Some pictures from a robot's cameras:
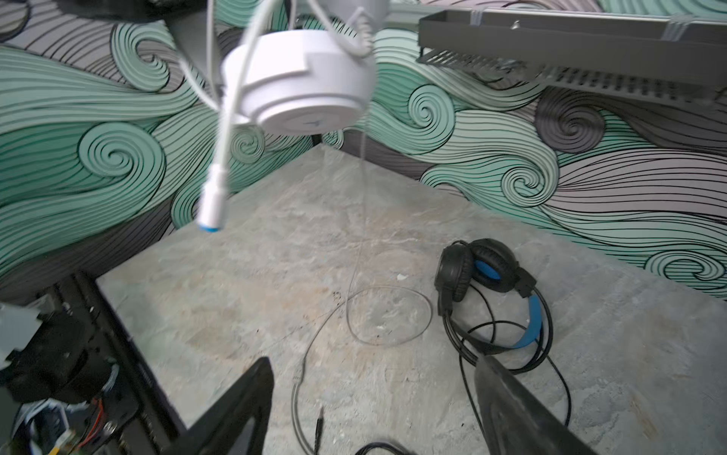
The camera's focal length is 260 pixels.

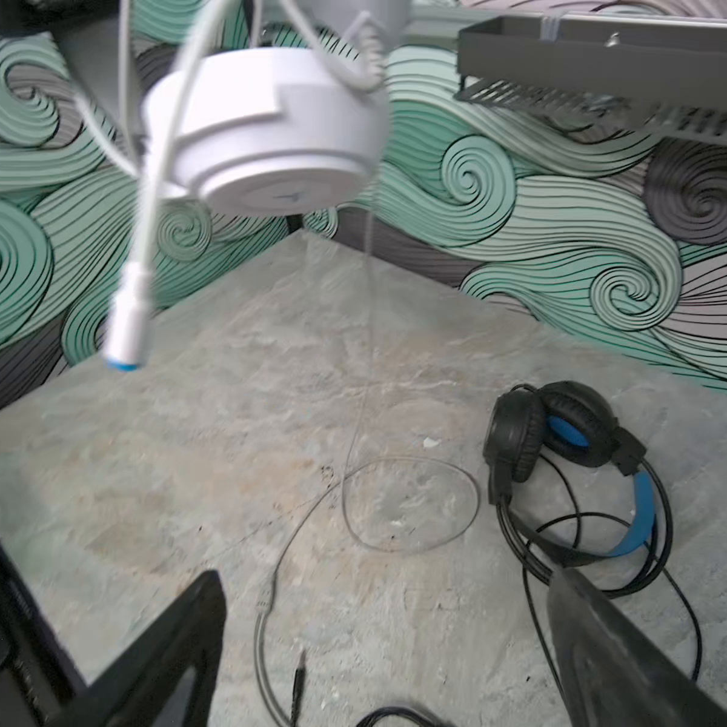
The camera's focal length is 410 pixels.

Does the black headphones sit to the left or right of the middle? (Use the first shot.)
right
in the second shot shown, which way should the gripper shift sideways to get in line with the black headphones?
right
